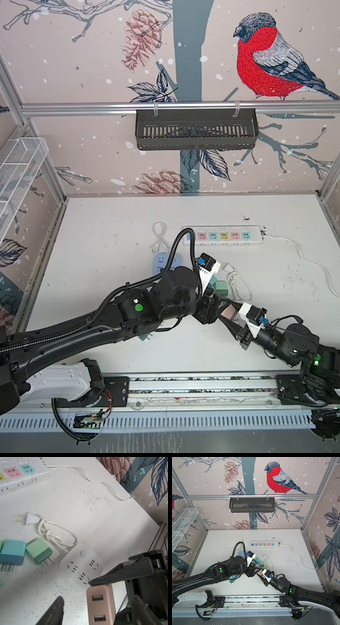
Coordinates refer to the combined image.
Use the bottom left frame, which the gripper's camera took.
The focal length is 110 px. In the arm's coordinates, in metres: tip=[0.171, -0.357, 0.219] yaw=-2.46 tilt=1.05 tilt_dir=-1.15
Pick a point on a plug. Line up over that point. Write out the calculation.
Plug: pixel (101, 607)
Spot straight below the gripper: (57, 605)
Error right in the image ~ 0.017 m
Error up in the image ~ -0.004 m
Image right, in the arm's axes = (cos(yaw), sin(yaw)) = (cos(-2.46), sin(-2.46)) = (-0.777, -0.630)
Image up, in the arm's axes = (-sin(yaw), cos(yaw)) = (0.630, -0.777)
Move = error right * image right + error up * image up = 0.017 * (-0.777, -0.630) + (-0.004) * (0.630, -0.777) = (-0.016, -0.008) m
New position = tip + move = (0.171, -0.357) + (-0.016, -0.008) = (0.155, -0.365) m
Distance to move = sqrt((-0.016)**2 + (-0.008)**2) = 0.018 m
Lined up to begin with (within 0.02 m)? 0.018 < 0.02, so yes
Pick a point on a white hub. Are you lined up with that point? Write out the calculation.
White hub: pixel (81, 564)
Spot straight below the gripper: (57, 605)
Error right in the image ~ 0.041 m
Error up in the image ~ 0.082 m
Image right, in the arm's axes = (cos(yaw), sin(yaw)) = (cos(-2.46), sin(-2.46)) = (-0.777, -0.630)
Image up, in the arm's axes = (-sin(yaw), cos(yaw)) = (0.630, -0.777)
Move = error right * image right + error up * image up = 0.041 * (-0.777, -0.630) + 0.082 * (0.630, -0.777) = (0.020, -0.090) m
New position = tip + move = (0.171, -0.357) + (0.020, -0.090) = (0.191, -0.447) m
Distance to move = sqrt(0.020**2 + (-0.090)**2) = 0.092 m
Lined up (within 0.02 m)? 0.092 >= 0.02, so no
